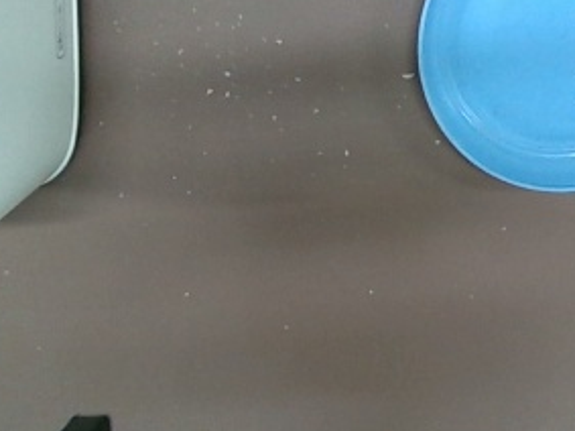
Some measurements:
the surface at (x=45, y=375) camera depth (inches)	24.7
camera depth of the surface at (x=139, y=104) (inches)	21.2
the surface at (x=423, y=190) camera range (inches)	21.5
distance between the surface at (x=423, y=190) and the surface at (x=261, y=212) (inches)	4.5
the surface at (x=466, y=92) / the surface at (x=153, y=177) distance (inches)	8.7
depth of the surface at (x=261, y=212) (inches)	22.2
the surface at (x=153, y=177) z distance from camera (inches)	22.0
